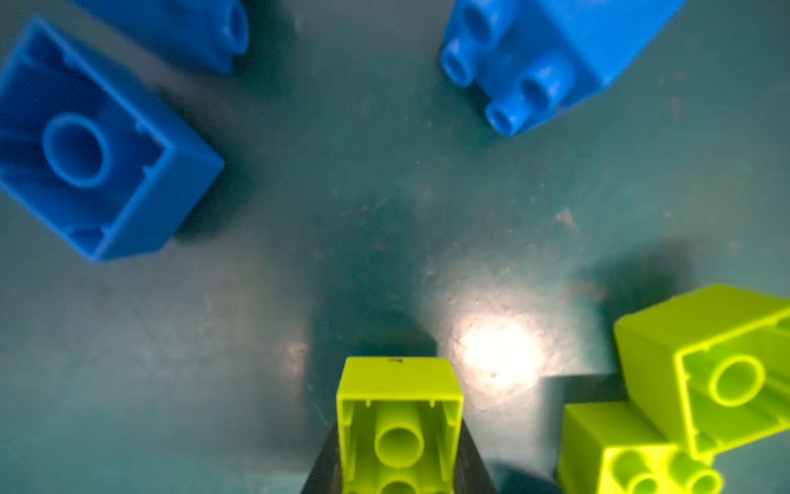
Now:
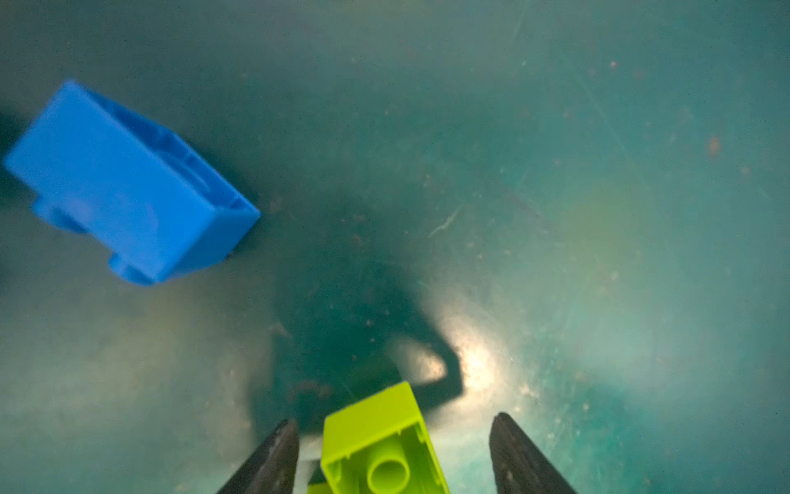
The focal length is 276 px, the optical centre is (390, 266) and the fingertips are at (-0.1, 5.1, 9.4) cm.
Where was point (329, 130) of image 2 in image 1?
out of view
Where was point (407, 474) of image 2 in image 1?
[760, 378]
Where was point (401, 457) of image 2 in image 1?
[755, 358]
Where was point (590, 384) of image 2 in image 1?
out of view
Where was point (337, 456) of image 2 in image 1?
[694, 348]
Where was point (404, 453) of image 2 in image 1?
[757, 353]
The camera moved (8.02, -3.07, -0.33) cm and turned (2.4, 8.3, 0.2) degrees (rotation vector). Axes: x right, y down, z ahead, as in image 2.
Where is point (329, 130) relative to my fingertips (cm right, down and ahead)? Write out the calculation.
Match in image 1: out of view, so can't triangulate
Depth by eye ≈ 8.8 cm
Right of the camera ≈ -1.9 cm
Down from the camera ≈ -4.0 cm
From the fingertips = (right, down, depth) - fingertips = (-1.9, -4.0, 8.8) - (-0.1, 5.1, 9.4) = (-1.8, -9.1, -0.6) cm
Between the fingers? no
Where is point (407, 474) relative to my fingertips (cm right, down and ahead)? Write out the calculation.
Match in image 1: (760, 378)
Lens distortion: small
Corrected for the turn = (760, 378) rotated by (-2.4, -8.3, -0.2) degrees = (671, 372)
Disparity in x = 671 - 407 = 264 px
Pixels from centre = 671 - 390 = 281 px
Depth = (focal length × move right - pixels from centre × move ahead) / disparity = (276 × 8.02 - 281 × (-0.33)) / 264 = (2213.52 - (-92.73)) / 264 = 2306.25 / 264 = 8.7 cm
Right of the camera ≈ 0.5 cm
Down from the camera ≈ 6.1 cm
From the fingertips = (right, down, depth) - fingertips = (0.5, 6.1, 8.7) - (-0.1, 5.1, 9.4) = (0.6, 1.0, -0.7) cm
Between the fingers? yes
